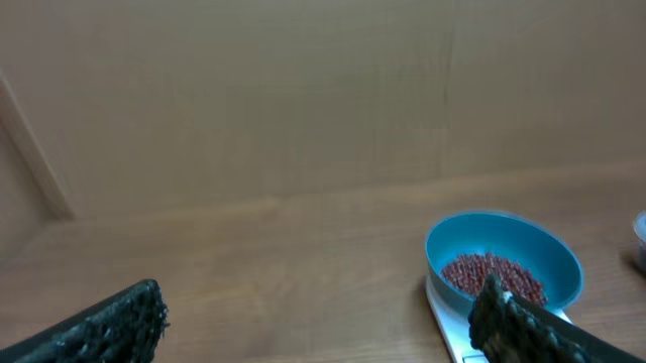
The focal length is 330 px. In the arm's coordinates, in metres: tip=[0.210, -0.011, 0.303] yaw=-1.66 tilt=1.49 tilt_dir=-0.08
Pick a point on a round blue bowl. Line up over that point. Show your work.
Round blue bowl: pixel (480, 232)
Going straight down, the gripper lands: below the image
Offset right in the image: about 0.213 m
Offset up in the image: about 0.304 m
Image right, in the arm's axes = (cos(yaw), sin(yaw)) = (cos(-1.66), sin(-1.66)) = (-0.089, -0.996)
Image up, in the arm's axes = (-sin(yaw), cos(yaw)) = (0.996, -0.089)
Move = offset right * image right + offset up * image up = 0.213 * (-0.089, -0.996) + 0.304 * (0.996, -0.089) = (0.284, -0.239) m
Goal = tip + move = (0.210, -0.011) + (0.284, -0.239) = (0.494, -0.250) m
Length of the move = sqrt(0.284^2 + (-0.239)^2) = 0.371 m
Lined up to begin with (within 0.02 m)? 0.371 >= 0.02, so no
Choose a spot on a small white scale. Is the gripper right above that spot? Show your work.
Small white scale: pixel (451, 322)
Going straight down, the gripper lands: below the image
Offset right in the image: about 0.144 m
Offset up in the image: about 0.198 m
Image right, in the arm's axes = (cos(yaw), sin(yaw)) = (cos(-1.66), sin(-1.66)) = (-0.089, -0.996)
Image up, in the arm's axes = (-sin(yaw), cos(yaw)) = (0.996, -0.089)
Move = offset right * image right + offset up * image up = 0.144 * (-0.089, -0.996) + 0.198 * (0.996, -0.089) = (0.184, -0.161) m
Goal = tip + move = (0.210, -0.011) + (0.184, -0.161) = (0.394, -0.172) m
Length of the move = sqrt(0.184^2 + (-0.161)^2) = 0.244 m
Lined up (within 0.02 m)? 0.244 >= 0.02, so no
